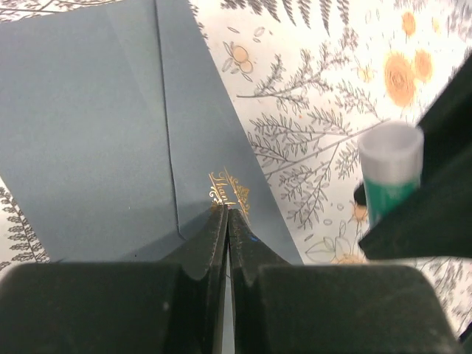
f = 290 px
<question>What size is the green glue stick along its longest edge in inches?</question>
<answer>1.1 inches.</answer>
